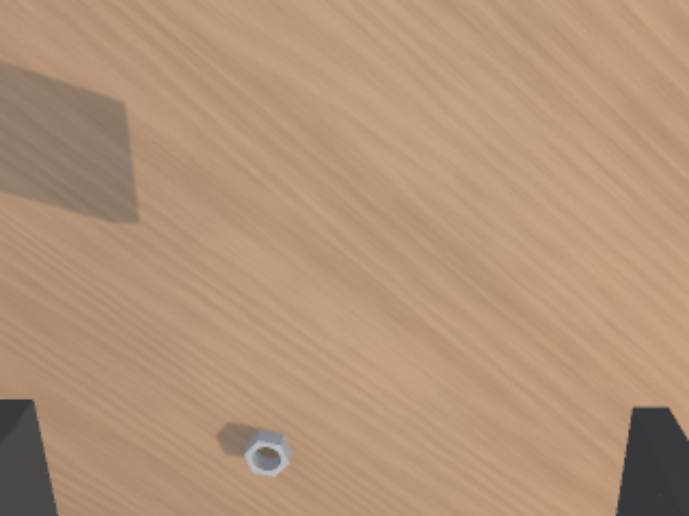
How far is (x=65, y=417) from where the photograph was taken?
21.0 cm

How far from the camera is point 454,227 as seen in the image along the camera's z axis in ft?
0.598

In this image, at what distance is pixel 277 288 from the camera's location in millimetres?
191

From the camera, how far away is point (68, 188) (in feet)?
0.614

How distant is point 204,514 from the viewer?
0.715 feet

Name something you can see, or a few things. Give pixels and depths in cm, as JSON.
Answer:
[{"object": "nut", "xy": [268, 463], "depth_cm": 20.7}]

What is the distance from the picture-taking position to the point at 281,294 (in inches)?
7.56

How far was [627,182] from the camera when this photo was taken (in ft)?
0.574

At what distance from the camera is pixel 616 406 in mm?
195
